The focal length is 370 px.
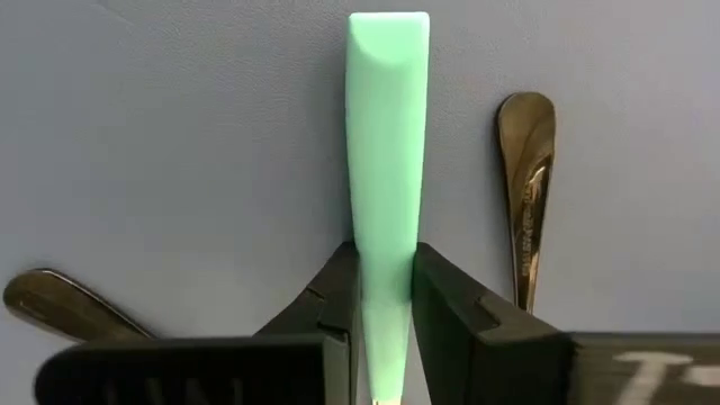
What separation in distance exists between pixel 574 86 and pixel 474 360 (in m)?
0.079

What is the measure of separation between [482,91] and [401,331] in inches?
2.70

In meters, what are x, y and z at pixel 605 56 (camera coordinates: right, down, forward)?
(0.066, -0.039, 0.097)

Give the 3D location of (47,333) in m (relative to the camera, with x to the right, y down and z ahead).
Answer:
(-0.079, 0.033, 0.092)

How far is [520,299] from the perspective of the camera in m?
0.116

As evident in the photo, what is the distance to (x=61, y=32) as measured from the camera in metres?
0.072

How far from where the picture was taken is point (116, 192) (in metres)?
0.084

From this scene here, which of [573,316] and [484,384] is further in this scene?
[573,316]

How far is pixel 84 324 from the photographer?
9.4cm

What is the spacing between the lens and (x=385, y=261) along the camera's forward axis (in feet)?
0.304

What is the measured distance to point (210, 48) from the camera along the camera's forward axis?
7.8cm

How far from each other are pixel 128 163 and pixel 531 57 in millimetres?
101

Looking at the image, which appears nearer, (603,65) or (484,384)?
(484,384)

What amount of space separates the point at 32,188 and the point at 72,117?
0.74 inches

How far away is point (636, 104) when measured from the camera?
10.4 cm

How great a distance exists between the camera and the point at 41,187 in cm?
8.0

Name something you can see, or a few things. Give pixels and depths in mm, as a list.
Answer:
- teal-handled spoon (387, 134): 81 mm
- teal handle (387, 264): 93 mm

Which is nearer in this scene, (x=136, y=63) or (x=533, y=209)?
(x=136, y=63)
